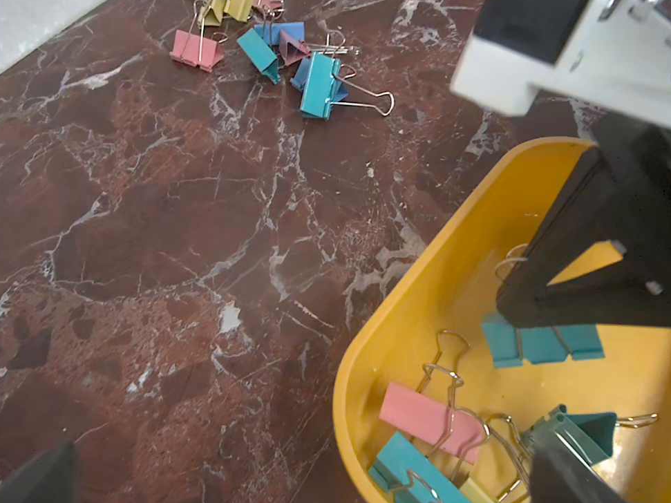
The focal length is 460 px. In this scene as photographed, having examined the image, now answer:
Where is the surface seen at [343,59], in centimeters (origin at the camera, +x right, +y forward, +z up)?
(0.7, 45.6, 18.2)

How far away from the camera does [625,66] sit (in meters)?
0.164

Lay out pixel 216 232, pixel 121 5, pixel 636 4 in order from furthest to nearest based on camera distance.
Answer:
pixel 121 5 → pixel 216 232 → pixel 636 4

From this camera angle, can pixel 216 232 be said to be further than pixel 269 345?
Yes

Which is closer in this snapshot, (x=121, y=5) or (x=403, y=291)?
(x=403, y=291)

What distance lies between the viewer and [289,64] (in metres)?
0.425

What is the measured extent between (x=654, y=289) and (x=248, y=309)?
0.726ft

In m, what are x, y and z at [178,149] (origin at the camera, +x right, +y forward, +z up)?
(-0.139, 0.392, 0.084)

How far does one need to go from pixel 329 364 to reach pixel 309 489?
65 millimetres

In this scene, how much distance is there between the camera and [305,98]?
394 millimetres

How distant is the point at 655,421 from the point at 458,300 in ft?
0.384

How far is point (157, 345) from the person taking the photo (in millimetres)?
302

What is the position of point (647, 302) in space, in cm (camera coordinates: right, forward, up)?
(12.4, 20.1, -1.8)

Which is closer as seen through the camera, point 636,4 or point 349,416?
point 636,4

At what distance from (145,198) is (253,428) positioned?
0.632ft

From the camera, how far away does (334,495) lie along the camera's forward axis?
0.857ft

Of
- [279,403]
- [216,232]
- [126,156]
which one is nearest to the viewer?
[279,403]

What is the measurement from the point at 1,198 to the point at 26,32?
9.55 inches

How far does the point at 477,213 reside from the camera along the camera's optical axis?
292mm

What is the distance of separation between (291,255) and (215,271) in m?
0.055

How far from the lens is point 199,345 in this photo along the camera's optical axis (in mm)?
303

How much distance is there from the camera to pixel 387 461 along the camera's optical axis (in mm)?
244

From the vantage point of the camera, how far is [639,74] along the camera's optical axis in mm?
164
